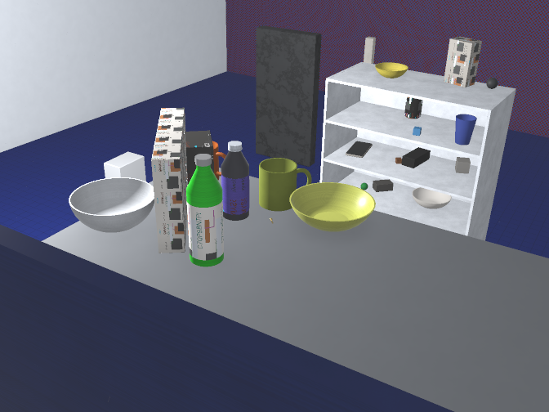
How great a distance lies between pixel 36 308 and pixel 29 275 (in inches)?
1.23

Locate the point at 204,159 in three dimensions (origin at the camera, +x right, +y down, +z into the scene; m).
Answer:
(-0.126, -0.084, 1.124)

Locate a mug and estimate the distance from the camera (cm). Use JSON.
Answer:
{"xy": [278, 183], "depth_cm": 138.2}

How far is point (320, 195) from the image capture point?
142.6cm

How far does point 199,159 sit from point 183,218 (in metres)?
0.152

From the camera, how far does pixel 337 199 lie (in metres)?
1.425

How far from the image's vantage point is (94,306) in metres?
0.435

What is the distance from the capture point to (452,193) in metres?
2.250

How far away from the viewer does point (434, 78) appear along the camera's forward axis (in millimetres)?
2384

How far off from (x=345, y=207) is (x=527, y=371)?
55.9 centimetres

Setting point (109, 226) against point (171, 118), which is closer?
point (109, 226)

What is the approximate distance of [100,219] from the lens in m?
1.245

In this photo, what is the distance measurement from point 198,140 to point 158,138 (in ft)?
0.340

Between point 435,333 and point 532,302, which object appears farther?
point 532,302

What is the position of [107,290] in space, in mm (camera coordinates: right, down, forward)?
(-113, 57, 419)

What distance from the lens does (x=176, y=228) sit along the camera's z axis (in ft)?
4.014

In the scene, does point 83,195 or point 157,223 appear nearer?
point 157,223

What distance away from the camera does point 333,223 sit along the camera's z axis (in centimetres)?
127.4

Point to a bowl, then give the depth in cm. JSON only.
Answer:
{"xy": [332, 205], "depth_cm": 142.1}

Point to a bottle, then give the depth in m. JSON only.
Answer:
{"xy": [205, 215], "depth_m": 1.154}
